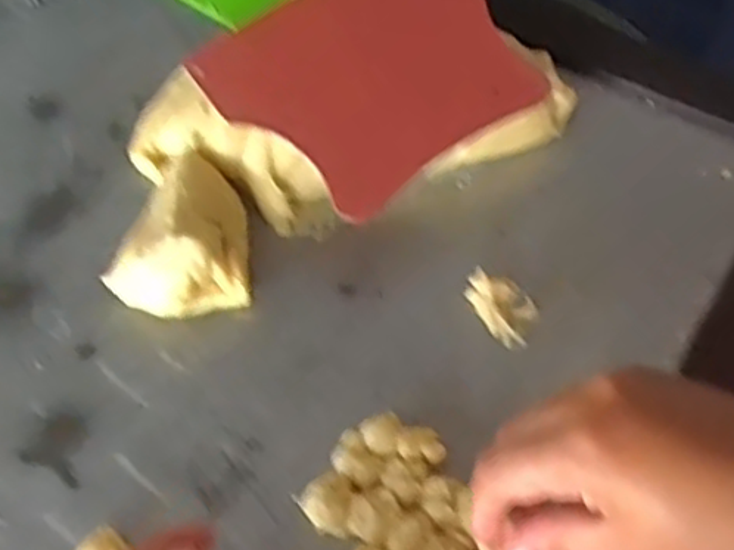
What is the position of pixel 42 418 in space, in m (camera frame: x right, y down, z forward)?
(-0.160, 0.070, 0.471)

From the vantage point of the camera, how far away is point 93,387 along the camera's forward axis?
47.9 centimetres

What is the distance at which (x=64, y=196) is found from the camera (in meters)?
0.538

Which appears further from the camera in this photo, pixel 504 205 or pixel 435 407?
pixel 504 205

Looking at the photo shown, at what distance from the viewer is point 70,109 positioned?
57.0cm

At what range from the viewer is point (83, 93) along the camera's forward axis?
0.576 metres

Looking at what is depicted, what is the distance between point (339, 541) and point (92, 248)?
0.689ft

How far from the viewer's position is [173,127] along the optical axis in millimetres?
548

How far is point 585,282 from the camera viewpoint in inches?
19.81

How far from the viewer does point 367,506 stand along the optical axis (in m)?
0.431

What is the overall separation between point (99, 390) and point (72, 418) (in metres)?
0.018

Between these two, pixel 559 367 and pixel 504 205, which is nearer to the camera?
pixel 559 367

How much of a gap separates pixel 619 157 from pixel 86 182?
1.019 ft

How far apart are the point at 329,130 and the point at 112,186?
13.2 cm

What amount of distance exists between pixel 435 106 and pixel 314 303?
13.9cm

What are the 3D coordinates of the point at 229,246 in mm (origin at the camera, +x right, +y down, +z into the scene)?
(-73, -15, 496)

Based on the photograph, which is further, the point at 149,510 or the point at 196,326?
the point at 196,326

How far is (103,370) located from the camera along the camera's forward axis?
0.483 metres

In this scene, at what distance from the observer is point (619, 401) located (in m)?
0.336

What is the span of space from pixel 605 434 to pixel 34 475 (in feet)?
0.910

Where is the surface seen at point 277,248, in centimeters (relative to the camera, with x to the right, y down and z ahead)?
(-4.9, -1.5, 51.9)
